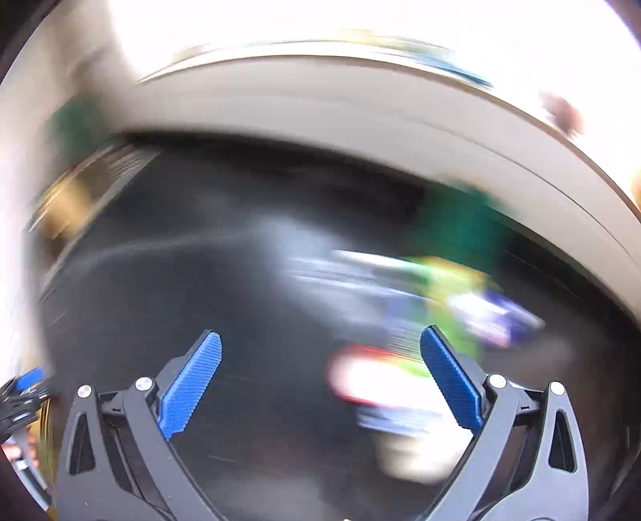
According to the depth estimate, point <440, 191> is 0.30 m from the camera.
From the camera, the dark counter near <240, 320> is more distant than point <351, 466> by 0.07 m.
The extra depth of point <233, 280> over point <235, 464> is 0.10 m.
